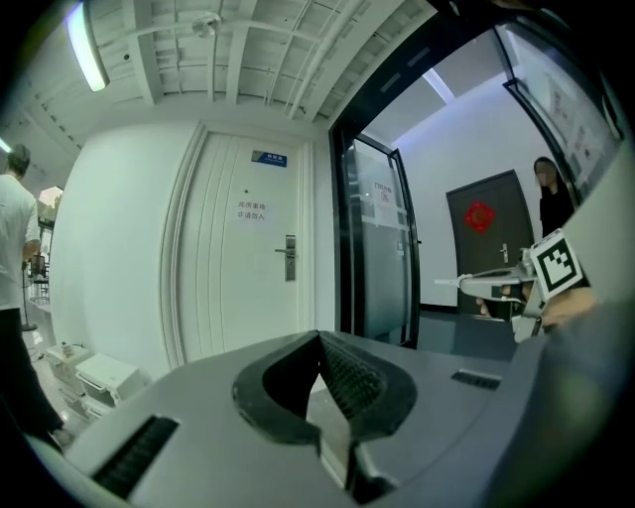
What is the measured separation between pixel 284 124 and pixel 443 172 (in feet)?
12.827

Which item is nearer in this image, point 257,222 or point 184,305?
point 184,305

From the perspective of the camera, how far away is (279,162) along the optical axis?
1.211 meters

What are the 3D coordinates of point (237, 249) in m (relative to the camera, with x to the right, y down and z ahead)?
(-0.546, -0.033, 0.933)

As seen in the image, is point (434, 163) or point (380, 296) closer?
point (380, 296)

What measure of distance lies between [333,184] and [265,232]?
2.774 feet

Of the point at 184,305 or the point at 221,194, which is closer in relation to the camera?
the point at 184,305

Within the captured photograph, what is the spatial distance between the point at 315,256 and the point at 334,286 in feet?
0.984

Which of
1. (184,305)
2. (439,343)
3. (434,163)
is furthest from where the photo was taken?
(434,163)

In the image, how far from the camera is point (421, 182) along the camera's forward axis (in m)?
3.404

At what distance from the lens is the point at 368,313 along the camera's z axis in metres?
1.135

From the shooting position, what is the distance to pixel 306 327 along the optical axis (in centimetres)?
101.9

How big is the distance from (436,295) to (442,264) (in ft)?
2.611

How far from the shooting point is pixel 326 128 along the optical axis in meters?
1.608

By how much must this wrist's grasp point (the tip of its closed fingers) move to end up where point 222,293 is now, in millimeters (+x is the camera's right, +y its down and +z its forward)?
(-617, 193, 727)

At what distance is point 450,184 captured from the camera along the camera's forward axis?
2749 millimetres

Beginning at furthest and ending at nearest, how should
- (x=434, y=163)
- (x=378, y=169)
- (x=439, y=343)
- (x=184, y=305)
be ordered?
1. (x=434, y=163)
2. (x=439, y=343)
3. (x=378, y=169)
4. (x=184, y=305)

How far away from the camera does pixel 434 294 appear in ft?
10.509

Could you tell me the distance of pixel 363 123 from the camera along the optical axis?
1.364 metres

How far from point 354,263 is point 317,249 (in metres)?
0.316

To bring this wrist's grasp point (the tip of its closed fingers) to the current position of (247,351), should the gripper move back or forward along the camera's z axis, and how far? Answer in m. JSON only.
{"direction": "back", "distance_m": 0.037}

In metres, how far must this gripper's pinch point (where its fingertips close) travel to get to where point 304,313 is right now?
1.005

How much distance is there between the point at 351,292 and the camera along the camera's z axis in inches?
42.59

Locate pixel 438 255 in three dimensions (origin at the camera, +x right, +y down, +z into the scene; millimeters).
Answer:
(2979, 26, 3167)

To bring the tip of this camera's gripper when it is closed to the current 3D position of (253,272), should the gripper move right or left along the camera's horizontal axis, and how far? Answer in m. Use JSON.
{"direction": "left", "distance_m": 0.448}

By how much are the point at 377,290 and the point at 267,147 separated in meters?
1.641

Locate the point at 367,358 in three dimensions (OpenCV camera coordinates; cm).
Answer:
(2.4, 5.2, 6.4)
